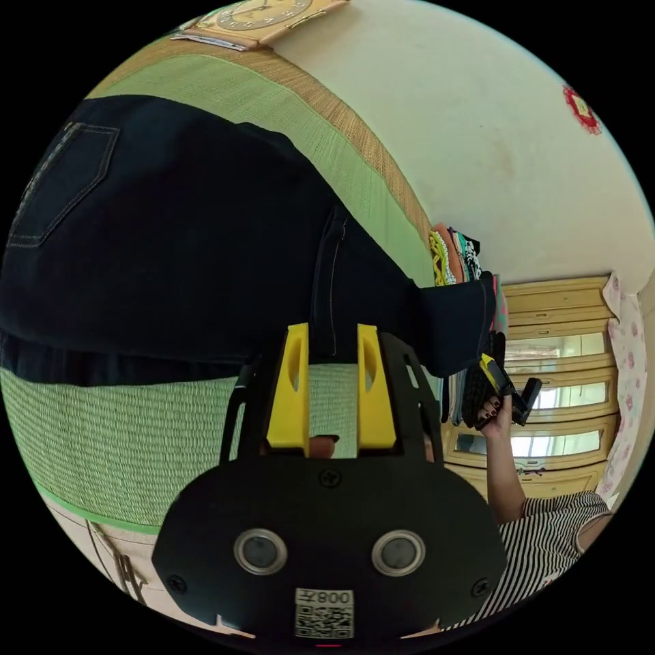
I want the one farther from the camera, the spot at (499, 290) or the spot at (426, 235). Answer in a sentence.
The more distant is the spot at (499, 290).
I want the one farther from the camera, the spot at (386, 445) or the spot at (425, 274). Answer in a sentence.
The more distant is the spot at (425, 274).
I want the one farther from the camera, the spot at (380, 417) or the spot at (473, 231). Answer in a sentence.
The more distant is the spot at (473, 231).
what is distance of the spot at (400, 192) to the camera
Use centimeters. Answer in a sentence.
The spot at (400, 192) sits about 66.8 cm away.
How far from the spot at (386, 445) is the spot at (380, 417)? Use centimeters. Tell me briefly.
Close to 1.1 cm.
